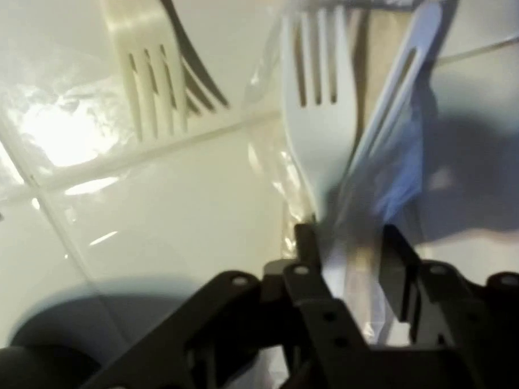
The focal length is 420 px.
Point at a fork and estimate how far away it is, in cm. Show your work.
Pixel: (319, 98)
Edges: (284, 118), (356, 109)
Size in pixels = sqrt((356 - 284)^2 + (118 - 109)^2) = 73 px
True size: about 2.6 cm
Distance from the camera = focal length * true size / size in pixels = 420 * 2.6 / 73 = 15.0 cm
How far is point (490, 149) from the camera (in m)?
0.167
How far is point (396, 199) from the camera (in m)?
0.165
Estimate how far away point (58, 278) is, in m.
0.214
